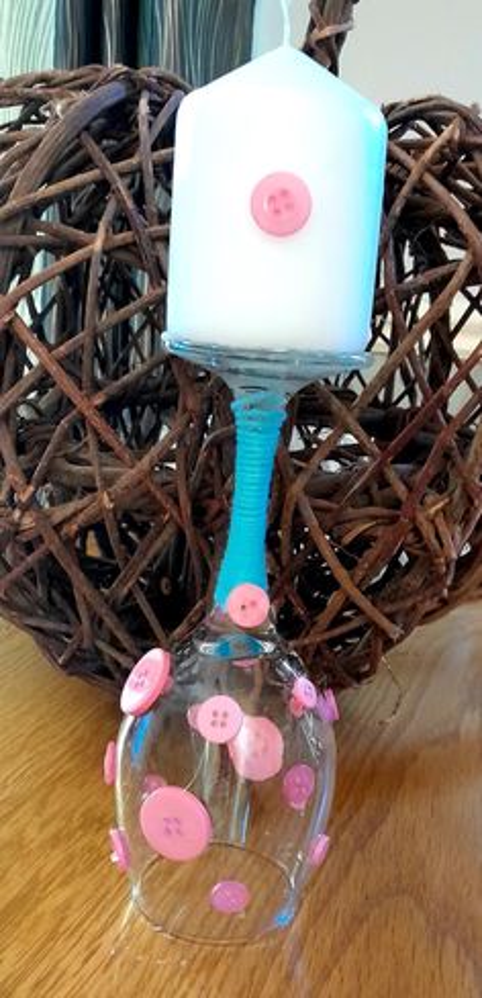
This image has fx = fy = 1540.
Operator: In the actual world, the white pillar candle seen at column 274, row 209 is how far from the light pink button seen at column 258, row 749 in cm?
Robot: roughly 19.2 cm
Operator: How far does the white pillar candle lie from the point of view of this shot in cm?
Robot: Depth: 49.0 cm.
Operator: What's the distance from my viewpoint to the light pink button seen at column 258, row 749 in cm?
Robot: Looks like 55.1 cm.
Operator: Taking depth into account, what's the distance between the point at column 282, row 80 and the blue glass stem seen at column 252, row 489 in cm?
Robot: About 14.0 cm apart.
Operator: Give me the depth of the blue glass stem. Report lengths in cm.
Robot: About 54.1 cm.
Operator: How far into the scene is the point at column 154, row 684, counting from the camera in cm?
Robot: Depth: 54.4 cm.
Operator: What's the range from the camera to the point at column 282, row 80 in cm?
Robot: The camera is 49.6 cm from the point at column 282, row 80.
